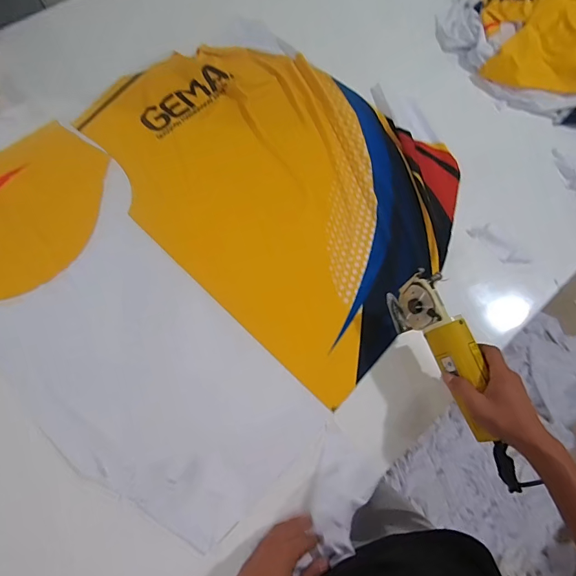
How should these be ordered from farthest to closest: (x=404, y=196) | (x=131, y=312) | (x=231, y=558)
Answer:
1. (x=404, y=196)
2. (x=131, y=312)
3. (x=231, y=558)

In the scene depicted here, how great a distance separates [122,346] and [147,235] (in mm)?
217

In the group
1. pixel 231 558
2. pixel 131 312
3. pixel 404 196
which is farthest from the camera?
pixel 404 196

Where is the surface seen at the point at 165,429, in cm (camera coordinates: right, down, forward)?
(-18.0, 20.7, 56.2)

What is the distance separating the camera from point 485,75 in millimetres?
874

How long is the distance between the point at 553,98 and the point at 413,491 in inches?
47.28

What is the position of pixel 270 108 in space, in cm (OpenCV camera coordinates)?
(-3.7, -38.8, 82.6)

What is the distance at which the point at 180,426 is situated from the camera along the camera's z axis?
0.566 m

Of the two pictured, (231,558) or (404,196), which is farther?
(404,196)

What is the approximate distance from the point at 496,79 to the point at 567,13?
235 mm

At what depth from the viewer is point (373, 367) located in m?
0.625

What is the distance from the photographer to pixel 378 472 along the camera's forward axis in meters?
0.564

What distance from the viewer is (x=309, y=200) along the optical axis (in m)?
0.743

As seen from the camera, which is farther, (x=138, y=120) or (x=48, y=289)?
(x=138, y=120)

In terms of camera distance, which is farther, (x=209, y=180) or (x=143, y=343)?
(x=209, y=180)

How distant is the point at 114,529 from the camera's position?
0.543 meters

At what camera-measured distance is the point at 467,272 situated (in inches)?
27.92

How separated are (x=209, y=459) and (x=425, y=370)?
0.363m

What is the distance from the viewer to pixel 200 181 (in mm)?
755

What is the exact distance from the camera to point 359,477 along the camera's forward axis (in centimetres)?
55.9

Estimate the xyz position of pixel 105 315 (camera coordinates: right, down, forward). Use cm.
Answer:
(-28.8, 4.4, 60.7)

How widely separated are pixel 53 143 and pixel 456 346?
0.833 metres

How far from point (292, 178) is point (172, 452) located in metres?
0.530
